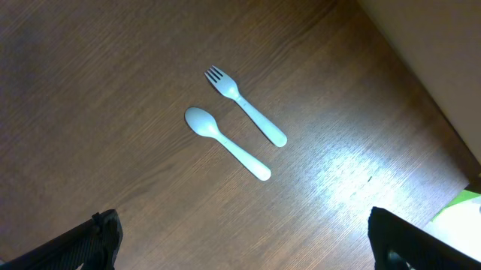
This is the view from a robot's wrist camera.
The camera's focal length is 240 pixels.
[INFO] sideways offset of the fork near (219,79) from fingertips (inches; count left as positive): 1
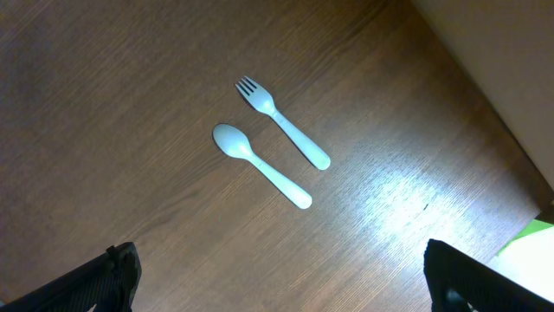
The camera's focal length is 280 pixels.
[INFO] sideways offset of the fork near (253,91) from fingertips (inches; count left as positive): 1
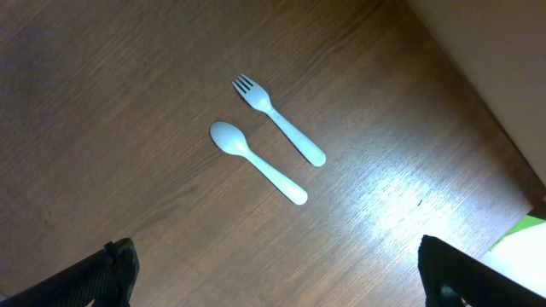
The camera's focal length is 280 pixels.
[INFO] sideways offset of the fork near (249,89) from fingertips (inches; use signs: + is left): 1
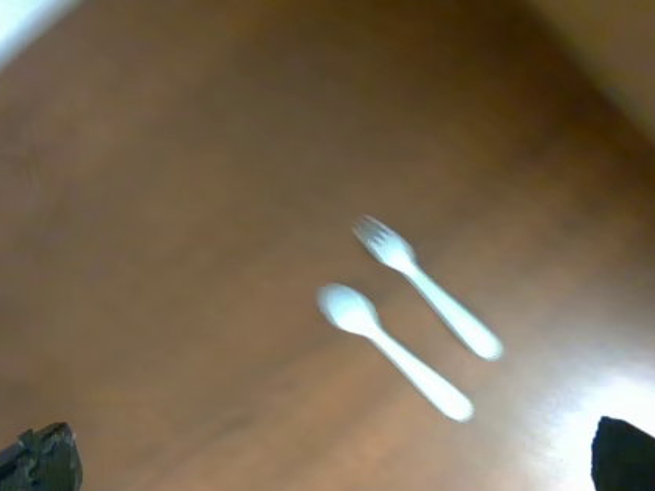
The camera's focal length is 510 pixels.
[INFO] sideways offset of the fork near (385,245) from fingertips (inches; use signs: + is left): -2
